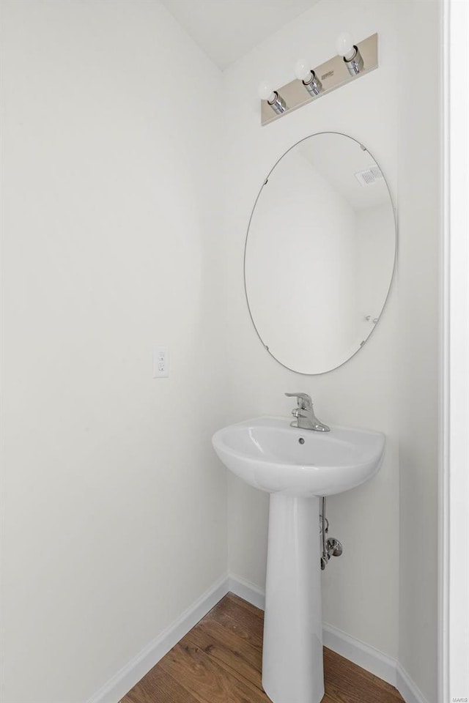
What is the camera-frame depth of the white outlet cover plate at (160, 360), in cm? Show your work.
Opposite edges: (161, 346), (160, 378)
Physical size across the view ≈ 12.3 cm
Apparent size = sqrt((161 - 160)^2 + (378 - 346)^2) = 32 px
Focal length ≈ 350 px
Depth = focal length * physical size / apparent size = 350 * 12.3 / 32 = 134.5 cm
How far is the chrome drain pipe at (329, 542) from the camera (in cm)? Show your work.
Opposite edges: (323, 497), (325, 569)
Physical size across the view ≈ 26.8 cm
Apparent size = sqrt((325 - 323)^2 + (569 - 497)^2) = 72 px
Depth = focal length * physical size / apparent size = 350 * 26.8 / 72 = 130.3 cm
